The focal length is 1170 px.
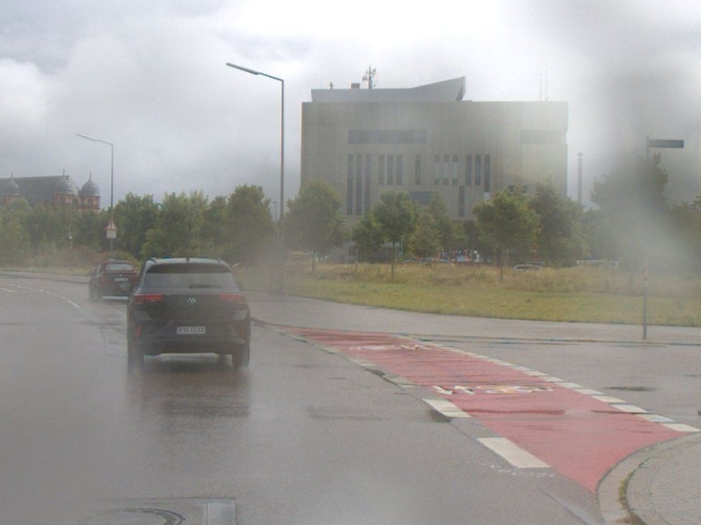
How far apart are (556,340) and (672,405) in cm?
1037

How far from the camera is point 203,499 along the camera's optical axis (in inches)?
295

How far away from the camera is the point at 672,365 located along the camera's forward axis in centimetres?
1745

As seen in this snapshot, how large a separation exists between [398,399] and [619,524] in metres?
6.21

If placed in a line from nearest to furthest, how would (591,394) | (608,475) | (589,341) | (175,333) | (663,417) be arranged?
(608,475) → (663,417) → (591,394) → (175,333) → (589,341)

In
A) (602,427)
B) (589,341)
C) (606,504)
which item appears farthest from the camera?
(589,341)

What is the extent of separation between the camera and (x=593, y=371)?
1654cm

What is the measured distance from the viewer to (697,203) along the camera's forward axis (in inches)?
3051

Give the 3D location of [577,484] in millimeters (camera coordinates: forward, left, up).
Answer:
(7871, -1499, -1400)

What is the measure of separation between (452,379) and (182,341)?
12.0 feet

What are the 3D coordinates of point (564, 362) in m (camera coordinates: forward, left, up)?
(17.66, -3.16, -1.42)

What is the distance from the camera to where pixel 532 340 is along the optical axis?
76.7ft

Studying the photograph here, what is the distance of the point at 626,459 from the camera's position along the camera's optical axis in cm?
900

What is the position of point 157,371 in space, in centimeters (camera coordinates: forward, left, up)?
(1611, 269, -144)

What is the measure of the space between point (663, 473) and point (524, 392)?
5.44m

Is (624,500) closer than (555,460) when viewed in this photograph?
Yes

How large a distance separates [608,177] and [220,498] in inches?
1742

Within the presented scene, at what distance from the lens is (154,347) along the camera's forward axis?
1575 cm

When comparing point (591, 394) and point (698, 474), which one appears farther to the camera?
point (591, 394)

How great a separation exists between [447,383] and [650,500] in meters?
7.33

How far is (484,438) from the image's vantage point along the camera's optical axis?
10.2 metres

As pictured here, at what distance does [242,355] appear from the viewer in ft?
52.6

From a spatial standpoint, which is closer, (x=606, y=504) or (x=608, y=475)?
(x=606, y=504)
